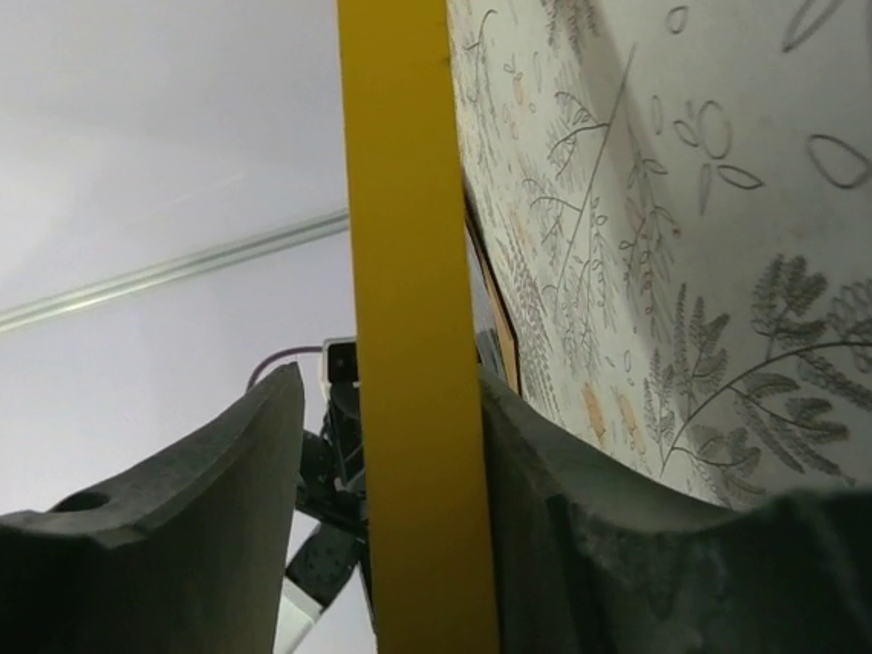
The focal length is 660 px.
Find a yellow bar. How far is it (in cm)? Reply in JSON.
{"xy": [424, 463], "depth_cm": 10.8}
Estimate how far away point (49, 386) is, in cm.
111.8
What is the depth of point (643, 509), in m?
0.067
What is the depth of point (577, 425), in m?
0.255
